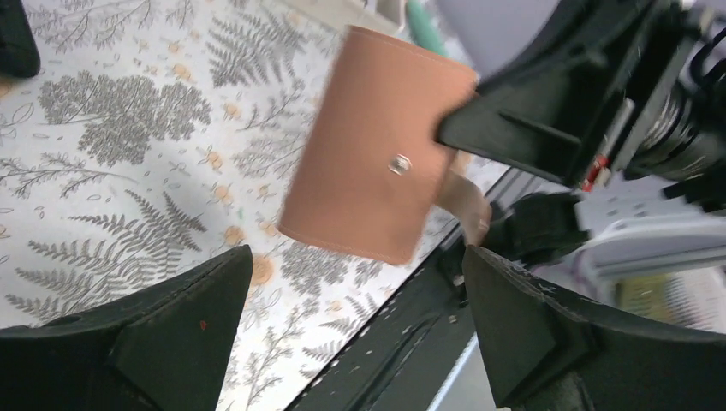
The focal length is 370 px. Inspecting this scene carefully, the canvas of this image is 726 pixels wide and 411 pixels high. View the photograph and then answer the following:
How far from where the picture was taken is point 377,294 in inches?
16.71

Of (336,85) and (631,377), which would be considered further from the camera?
(336,85)

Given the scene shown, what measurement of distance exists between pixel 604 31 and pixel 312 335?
327 mm

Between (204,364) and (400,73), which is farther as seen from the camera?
(400,73)

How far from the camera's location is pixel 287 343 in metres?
0.345

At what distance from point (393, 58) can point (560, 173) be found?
0.108m

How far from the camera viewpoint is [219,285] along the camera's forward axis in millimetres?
115

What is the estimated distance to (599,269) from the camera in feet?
2.449

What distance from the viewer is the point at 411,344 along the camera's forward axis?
429mm

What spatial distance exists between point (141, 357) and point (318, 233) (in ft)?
0.386

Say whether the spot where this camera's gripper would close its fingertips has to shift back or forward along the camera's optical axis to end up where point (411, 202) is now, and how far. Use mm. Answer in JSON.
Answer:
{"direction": "forward", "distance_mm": 39}

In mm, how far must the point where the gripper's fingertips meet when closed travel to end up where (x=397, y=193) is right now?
49

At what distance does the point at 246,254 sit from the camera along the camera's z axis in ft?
0.467

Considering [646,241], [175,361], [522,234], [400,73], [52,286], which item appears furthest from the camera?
[646,241]

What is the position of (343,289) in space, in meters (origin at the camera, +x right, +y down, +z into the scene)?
(-0.023, 0.087, 0.400)

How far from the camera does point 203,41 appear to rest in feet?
1.278

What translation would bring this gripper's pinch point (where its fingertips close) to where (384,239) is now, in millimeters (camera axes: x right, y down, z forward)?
(13, -3, 44)

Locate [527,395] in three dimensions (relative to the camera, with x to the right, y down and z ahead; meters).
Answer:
(0.042, 0.048, 0.093)

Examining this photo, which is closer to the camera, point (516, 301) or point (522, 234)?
point (516, 301)

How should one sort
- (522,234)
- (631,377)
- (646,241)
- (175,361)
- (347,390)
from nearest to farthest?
(631,377) → (175,361) → (347,390) → (522,234) → (646,241)

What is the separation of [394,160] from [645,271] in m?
0.739

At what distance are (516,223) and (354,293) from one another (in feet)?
0.738

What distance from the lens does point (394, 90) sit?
0.555 ft

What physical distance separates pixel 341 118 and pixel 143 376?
0.129 meters

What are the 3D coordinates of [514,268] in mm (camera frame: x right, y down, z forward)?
(47, 18, 115)

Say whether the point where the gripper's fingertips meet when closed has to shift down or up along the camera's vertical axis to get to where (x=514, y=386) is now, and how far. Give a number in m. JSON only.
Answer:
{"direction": "down", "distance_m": 0.031}

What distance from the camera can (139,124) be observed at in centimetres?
32.6
